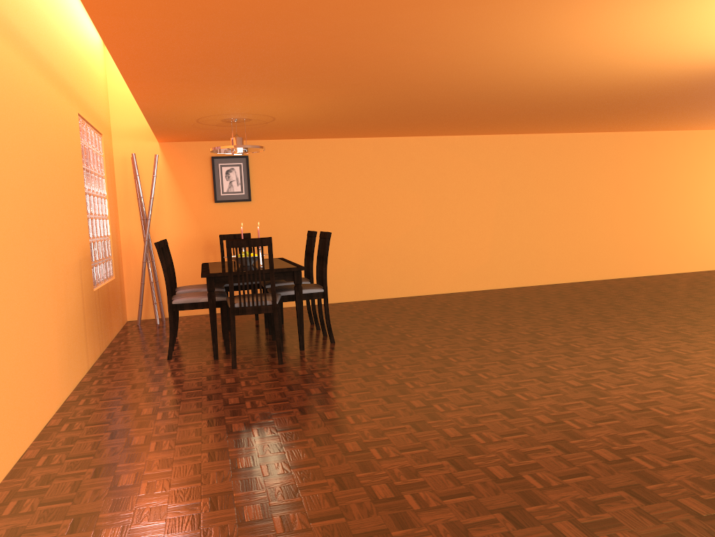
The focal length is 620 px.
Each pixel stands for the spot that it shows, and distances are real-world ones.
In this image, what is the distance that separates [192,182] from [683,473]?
201 inches

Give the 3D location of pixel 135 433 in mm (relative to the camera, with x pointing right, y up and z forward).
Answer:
(-978, -726, 2733)

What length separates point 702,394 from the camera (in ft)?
9.34

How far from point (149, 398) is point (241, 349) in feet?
3.86

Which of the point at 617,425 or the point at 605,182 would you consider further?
the point at 605,182

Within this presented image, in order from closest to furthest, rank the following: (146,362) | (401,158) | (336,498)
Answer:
1. (336,498)
2. (146,362)
3. (401,158)

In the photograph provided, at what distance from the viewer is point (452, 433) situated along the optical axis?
2.52m

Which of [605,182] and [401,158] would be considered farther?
[605,182]

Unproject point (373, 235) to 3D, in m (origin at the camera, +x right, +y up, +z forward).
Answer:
(0.17, 0.35, 6.59)

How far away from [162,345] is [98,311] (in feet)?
1.75

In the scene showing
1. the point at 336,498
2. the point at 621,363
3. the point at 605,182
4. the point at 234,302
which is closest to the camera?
the point at 336,498

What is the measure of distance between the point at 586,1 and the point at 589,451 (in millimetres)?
1767

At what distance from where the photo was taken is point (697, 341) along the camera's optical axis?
3904mm

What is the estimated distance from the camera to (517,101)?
15.6 feet

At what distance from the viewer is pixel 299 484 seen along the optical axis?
211cm

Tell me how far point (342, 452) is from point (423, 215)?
15.0 feet

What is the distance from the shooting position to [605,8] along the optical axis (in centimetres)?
260

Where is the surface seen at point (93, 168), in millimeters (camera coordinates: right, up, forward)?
(-2057, 782, 4832)

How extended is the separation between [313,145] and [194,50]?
349 cm

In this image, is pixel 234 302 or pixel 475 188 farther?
pixel 475 188

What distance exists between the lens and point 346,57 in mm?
3189

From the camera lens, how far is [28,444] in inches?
103

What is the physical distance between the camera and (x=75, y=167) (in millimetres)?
4050
